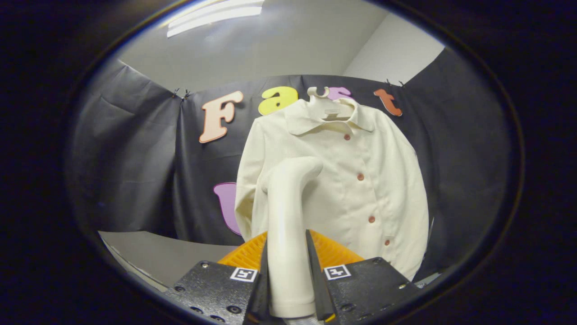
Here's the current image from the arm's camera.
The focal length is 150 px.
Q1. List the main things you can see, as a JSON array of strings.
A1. ["cream button-up shirt", "white steamer-like device", "black backdrop", "colourful letters", "ceiling light", "gripper fingers"]

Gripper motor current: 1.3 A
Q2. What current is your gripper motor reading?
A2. The gripper motor current reads 1.3 A.

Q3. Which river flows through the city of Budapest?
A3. The Danube

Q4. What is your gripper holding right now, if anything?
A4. I'm holding a white handheld device that looks like a garment steamer.

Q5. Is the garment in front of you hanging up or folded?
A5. Hanging up

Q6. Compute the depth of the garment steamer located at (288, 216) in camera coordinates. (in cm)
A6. 11.7 cm

